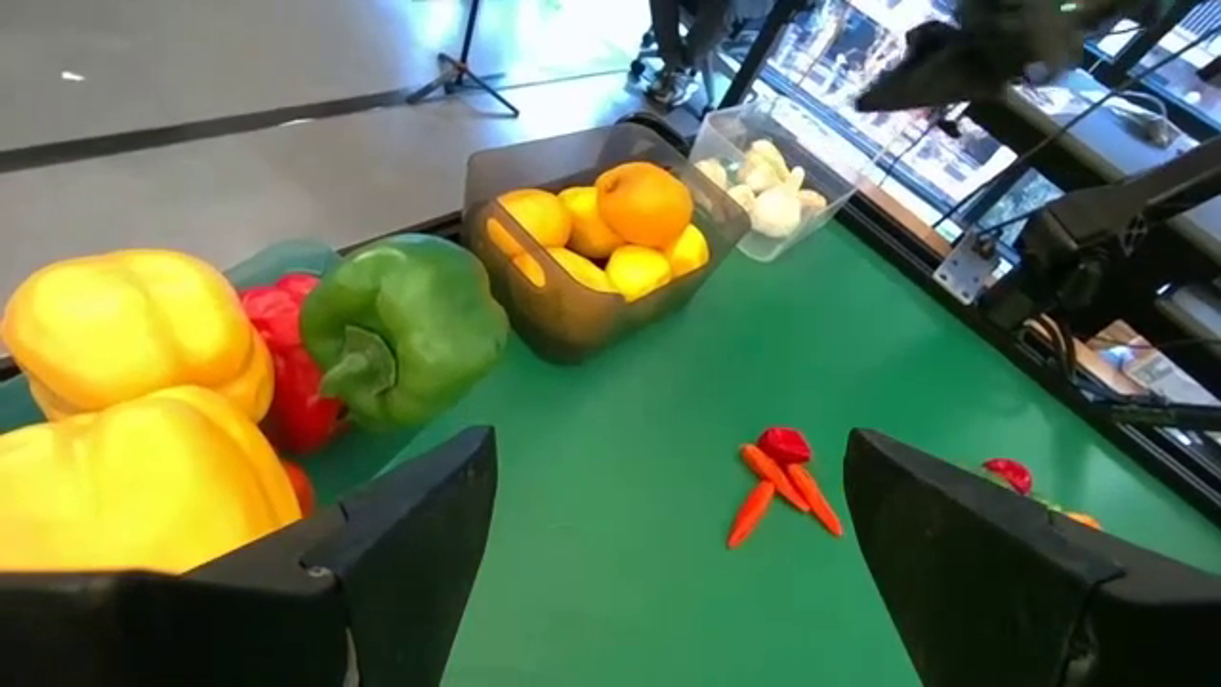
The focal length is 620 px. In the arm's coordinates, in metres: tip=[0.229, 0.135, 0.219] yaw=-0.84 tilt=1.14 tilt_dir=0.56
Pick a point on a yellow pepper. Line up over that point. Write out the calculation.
Yellow pepper: at (124, 327)
Going straight down, the gripper lands: below the picture
Error right in the picture: about -0.143 m
Error up in the picture: about 0.081 m
Picture right, in the arm's axes = (cos(yaw), sin(yaw)) = (cos(-0.84), sin(-0.84)) = (0.667, -0.745)
Picture up, in the arm's axes = (-sin(yaw), cos(yaw)) = (0.745, 0.667)
Move = error right * picture right + error up * picture up = -0.143 * (0.667, -0.745) + 0.081 * (0.745, 0.667) = (-0.035, 0.161) m
New position = tip + move = (0.229, 0.135) + (-0.035, 0.161) = (0.194, 0.296) m
Distance to move = sqrt((-0.035)^2 + 0.161^2) = 0.165 m
Lined up before the move (within 0.02 m)? 0.165 >= 0.02, so no
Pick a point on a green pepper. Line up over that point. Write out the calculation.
Green pepper: at (405, 323)
Going straight down, the gripper lands: below the picture
Error right in the picture: about -0.059 m
Error up in the picture: about 0.105 m
Picture right, in the arm's axes = (cos(yaw), sin(yaw)) = (cos(-0.84), sin(-0.84)) = (0.667, -0.745)
Picture up, in the arm's axes = (-sin(yaw), cos(yaw)) = (0.745, 0.667)
Move = error right * picture right + error up * picture up = -0.059 * (0.667, -0.745) + 0.105 * (0.745, 0.667) = (0.039, 0.114) m
New position = tip + move = (0.229, 0.135) + (0.039, 0.114) = (0.268, 0.249) m
Distance to move = sqrt(0.039^2 + 0.114^2) = 0.120 m
Lined up before the move (within 0.02 m)? 0.120 >= 0.02, so no
